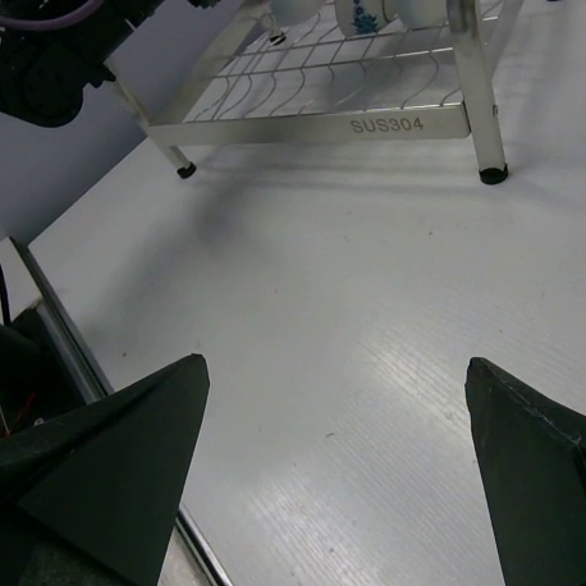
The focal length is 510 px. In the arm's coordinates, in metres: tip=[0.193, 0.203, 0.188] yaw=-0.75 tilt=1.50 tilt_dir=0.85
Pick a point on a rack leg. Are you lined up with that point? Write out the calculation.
Rack leg: at (474, 76)
Where the gripper would land if lowered vertically: (472, 509)
Gap right in the picture: about 0.058 m
Gap up in the picture: about 0.259 m
Picture right, in the arm's axes = (cos(yaw), sin(yaw)) = (cos(-0.75), sin(-0.75)) = (0.732, -0.682)
Picture up, in the arm's axes = (-sin(yaw), cos(yaw)) = (0.682, 0.732)
Move = gap right * picture right + gap up * picture up = 0.058 * (0.732, -0.682) + 0.259 * (0.682, 0.732) = (0.219, 0.150) m
New position = tip + move = (0.193, 0.203) + (0.219, 0.150) = (0.412, 0.353) m
Length of the move = sqrt(0.219^2 + 0.150^2) = 0.265 m
Lined up (within 0.02 m)? 0.265 >= 0.02, so no
